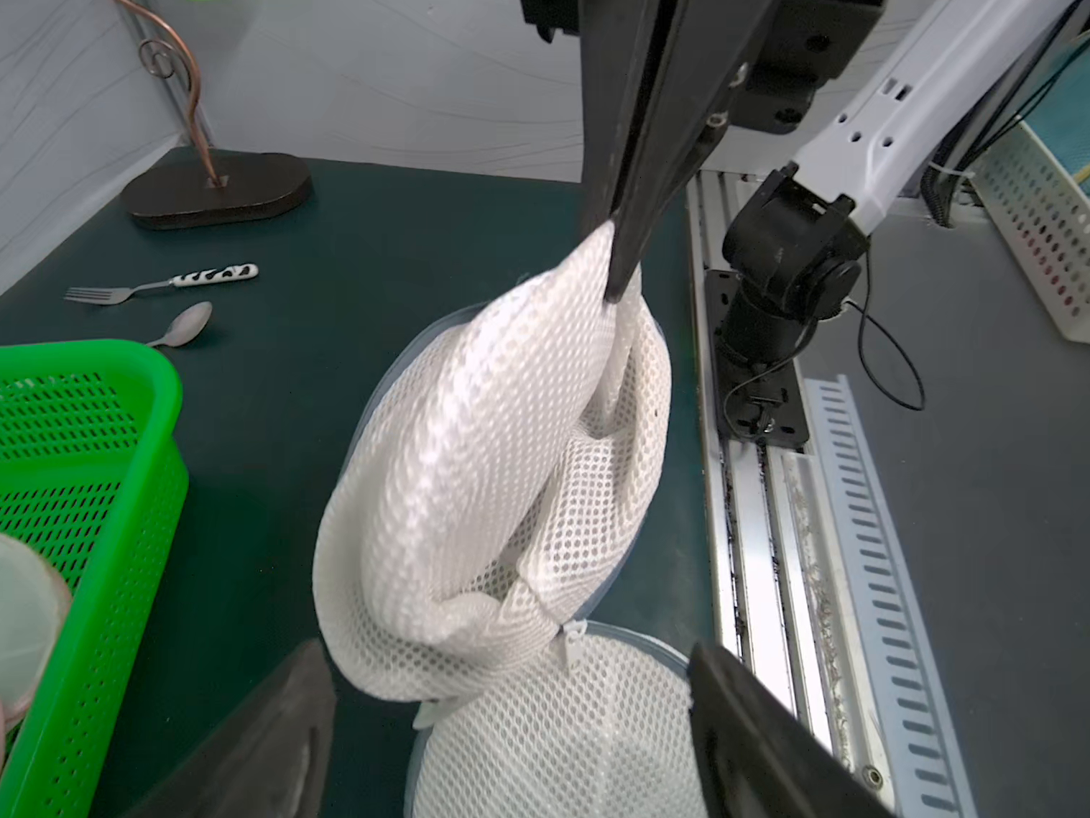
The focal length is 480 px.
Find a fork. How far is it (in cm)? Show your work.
Location: (239, 273)
Opposite edges: (65, 299), (258, 273)
Size in the image = √((258 − 65)² + (299 − 273)²) = 195 px
Actual size ≈ 19.1 cm
Distance from the camera = focal length × actual size / size in the image = 480 × 19.1 / 195 = 47.0 cm
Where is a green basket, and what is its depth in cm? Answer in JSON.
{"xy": [19, 440], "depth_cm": 35.6}
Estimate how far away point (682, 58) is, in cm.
11.8
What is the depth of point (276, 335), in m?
0.468
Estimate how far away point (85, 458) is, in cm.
37.0
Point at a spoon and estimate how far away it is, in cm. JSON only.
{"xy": [191, 320], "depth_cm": 45.8}
